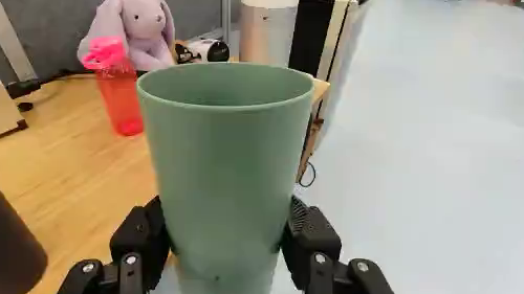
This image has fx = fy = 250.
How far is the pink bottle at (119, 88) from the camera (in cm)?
41.0
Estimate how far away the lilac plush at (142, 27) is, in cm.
57.9
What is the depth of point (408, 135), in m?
1.601
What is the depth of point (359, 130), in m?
1.640
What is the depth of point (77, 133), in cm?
48.5
